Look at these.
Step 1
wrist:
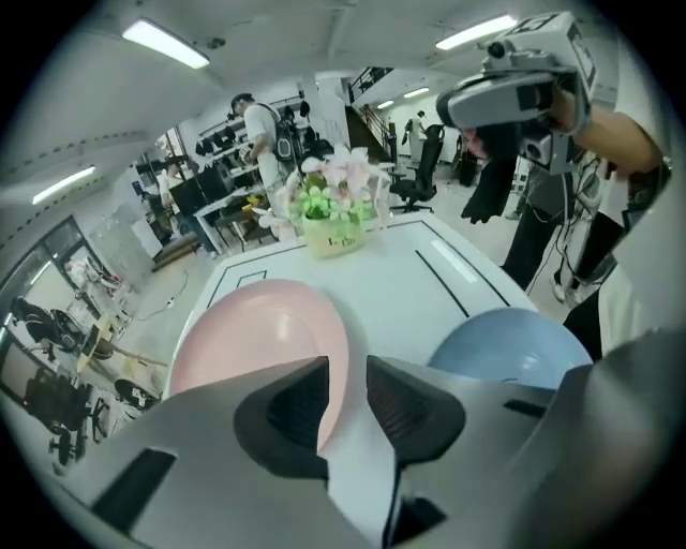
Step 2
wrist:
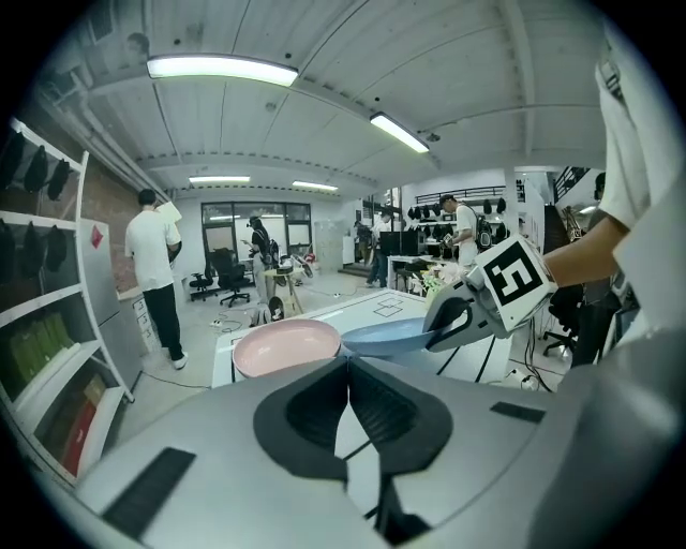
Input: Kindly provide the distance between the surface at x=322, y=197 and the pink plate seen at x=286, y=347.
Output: The pink plate seen at x=286, y=347 lies at a distance from the surface at x=322, y=197 of about 577.4 centimetres.
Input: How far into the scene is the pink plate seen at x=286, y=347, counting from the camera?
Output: The distance between the camera and the pink plate seen at x=286, y=347 comes out to 39.4 centimetres.
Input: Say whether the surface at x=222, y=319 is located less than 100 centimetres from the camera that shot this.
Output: No
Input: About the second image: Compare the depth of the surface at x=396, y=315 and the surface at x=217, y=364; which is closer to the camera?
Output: Between the surface at x=396, y=315 and the surface at x=217, y=364, the lens is nearest to the surface at x=217, y=364.
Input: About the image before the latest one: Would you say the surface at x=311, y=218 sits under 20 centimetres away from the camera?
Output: No
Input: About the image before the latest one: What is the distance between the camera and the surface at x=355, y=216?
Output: The distance from the camera to the surface at x=355, y=216 is 24.3 centimetres.
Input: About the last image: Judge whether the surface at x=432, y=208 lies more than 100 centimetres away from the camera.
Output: Yes
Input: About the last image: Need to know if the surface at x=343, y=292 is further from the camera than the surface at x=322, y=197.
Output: No
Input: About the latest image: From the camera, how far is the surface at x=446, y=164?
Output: The depth at the surface at x=446, y=164 is 291.4 centimetres.
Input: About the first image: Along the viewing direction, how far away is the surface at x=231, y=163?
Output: The surface at x=231, y=163 is at a depth of 203.1 centimetres.
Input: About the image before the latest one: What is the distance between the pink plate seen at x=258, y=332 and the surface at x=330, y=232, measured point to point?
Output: Straight-line distance, the pink plate seen at x=258, y=332 to the surface at x=330, y=232: 19.8 centimetres.
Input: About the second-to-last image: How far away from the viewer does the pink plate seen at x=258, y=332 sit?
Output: The pink plate seen at x=258, y=332 sits 21.2 centimetres from the camera.
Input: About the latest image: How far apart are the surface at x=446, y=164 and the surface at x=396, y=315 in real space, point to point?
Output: Between the surface at x=446, y=164 and the surface at x=396, y=315, the distance is 414.1 centimetres.
